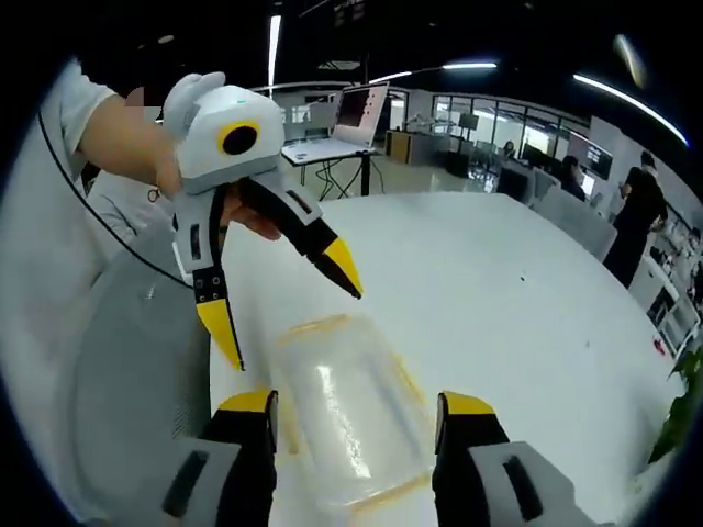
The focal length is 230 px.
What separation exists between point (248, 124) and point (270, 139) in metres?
0.023

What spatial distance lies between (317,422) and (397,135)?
16.640 ft

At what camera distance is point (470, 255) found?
1.517 ft

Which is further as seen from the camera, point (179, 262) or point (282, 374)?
point (282, 374)

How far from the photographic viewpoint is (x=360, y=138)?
662 millimetres

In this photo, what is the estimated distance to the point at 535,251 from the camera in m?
0.501

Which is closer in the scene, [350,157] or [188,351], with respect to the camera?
[188,351]

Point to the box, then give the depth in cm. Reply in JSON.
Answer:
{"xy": [352, 412], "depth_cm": 22.2}

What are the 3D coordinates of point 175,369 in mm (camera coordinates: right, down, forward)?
(-230, 115, 220)

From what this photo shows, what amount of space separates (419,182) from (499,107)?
326.3cm

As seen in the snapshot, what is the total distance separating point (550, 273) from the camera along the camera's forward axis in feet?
1.393

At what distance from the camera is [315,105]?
428.0 cm

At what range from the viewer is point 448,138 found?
13.069ft

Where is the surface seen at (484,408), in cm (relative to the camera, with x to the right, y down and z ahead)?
(5.9, 5.7, 7.9)

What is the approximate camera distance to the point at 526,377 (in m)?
0.237

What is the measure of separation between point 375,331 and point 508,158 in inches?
190.63

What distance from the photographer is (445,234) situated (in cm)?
52.9

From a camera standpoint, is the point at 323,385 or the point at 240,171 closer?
the point at 240,171
